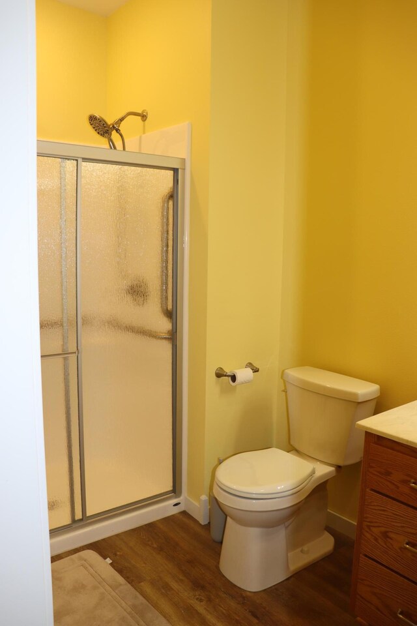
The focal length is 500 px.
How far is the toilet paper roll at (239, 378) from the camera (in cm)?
248.0
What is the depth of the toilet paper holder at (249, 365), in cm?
248.8
